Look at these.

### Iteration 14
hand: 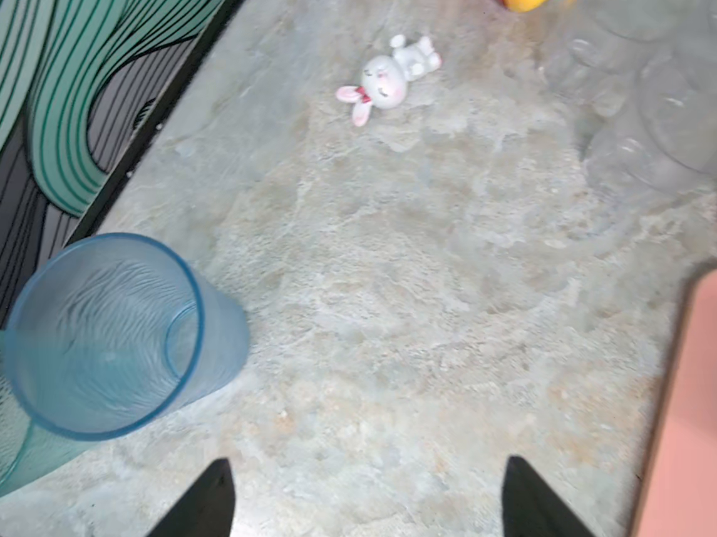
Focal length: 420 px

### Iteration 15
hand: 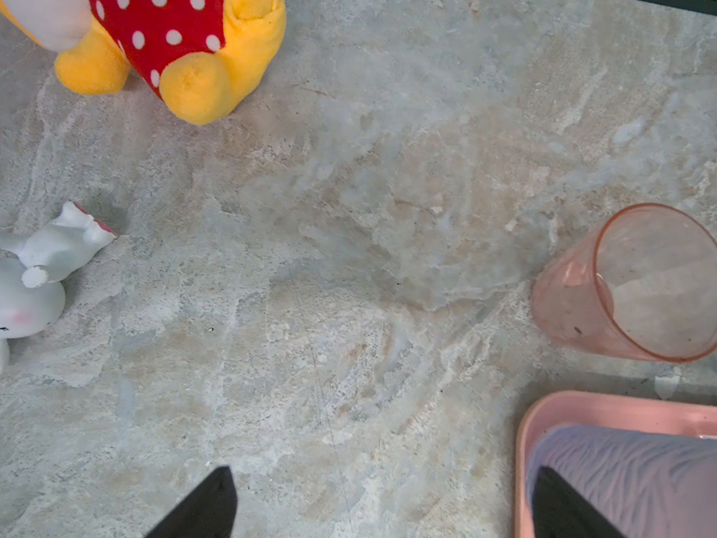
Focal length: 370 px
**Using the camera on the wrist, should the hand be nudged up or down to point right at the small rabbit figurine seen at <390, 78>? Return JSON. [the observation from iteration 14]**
{"result": "up"}

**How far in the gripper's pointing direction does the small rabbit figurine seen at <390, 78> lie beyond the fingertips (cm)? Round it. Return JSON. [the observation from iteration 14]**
{"result_cm": 30}

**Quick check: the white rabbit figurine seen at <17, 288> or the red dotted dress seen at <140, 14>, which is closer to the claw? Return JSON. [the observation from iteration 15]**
{"result": "white rabbit figurine"}

